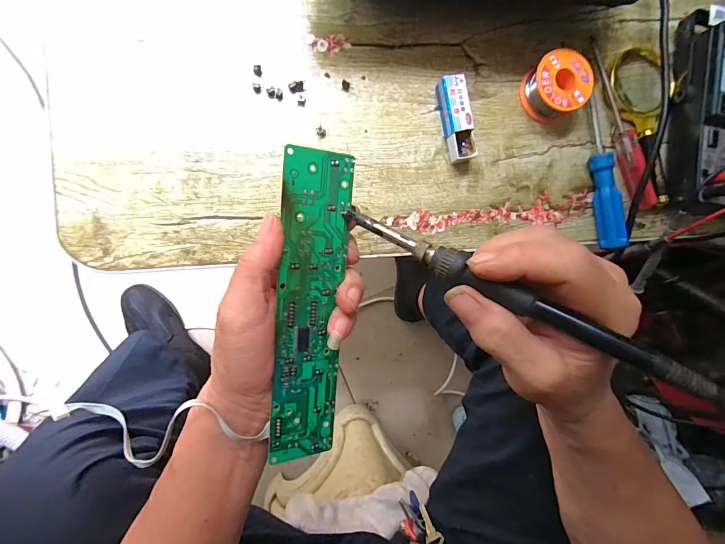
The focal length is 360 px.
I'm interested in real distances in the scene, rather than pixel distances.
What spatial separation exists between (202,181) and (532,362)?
0.28 meters

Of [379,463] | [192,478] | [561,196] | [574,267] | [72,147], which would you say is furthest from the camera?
[379,463]

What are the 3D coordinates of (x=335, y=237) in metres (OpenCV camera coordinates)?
(-0.018, -0.023, 0.238)

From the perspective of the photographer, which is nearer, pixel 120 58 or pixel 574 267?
pixel 574 267

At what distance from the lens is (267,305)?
220 mm

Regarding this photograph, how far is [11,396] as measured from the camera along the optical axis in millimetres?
697

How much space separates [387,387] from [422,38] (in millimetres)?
693

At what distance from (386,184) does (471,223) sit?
0.292ft

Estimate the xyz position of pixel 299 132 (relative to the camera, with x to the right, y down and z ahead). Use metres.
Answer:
(-0.055, -0.122, 0.315)

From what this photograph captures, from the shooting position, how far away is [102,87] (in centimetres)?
29.3

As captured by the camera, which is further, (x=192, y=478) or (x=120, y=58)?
(x=120, y=58)

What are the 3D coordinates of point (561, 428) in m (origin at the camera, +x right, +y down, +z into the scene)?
(0.137, 0.108, 0.247)

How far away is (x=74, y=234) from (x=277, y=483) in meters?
0.67

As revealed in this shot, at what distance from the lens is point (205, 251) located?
1.005ft

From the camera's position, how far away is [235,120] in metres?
0.31

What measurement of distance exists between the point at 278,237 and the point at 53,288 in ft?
2.65

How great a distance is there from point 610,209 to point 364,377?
24.06 inches

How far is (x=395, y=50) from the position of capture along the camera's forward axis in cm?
32.9

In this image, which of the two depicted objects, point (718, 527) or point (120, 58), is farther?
point (718, 527)

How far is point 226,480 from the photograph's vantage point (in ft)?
0.78

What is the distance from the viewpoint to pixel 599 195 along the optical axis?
0.34 metres

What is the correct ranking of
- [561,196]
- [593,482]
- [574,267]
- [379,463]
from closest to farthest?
[574,267], [593,482], [561,196], [379,463]

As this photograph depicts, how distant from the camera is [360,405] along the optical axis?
0.80 metres
